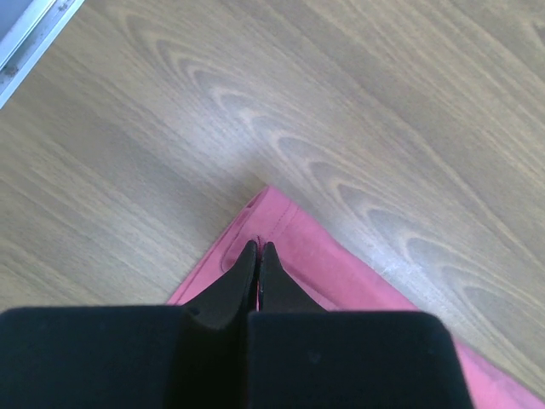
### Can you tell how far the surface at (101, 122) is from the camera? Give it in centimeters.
About 20.5 centimeters

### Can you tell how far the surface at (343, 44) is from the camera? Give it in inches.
About 8.4 inches

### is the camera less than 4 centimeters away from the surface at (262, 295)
No

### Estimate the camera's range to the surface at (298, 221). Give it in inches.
About 8.6 inches

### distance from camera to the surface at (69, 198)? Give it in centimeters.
About 20.8 centimeters

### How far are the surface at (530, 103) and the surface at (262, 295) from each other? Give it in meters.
About 0.247 meters

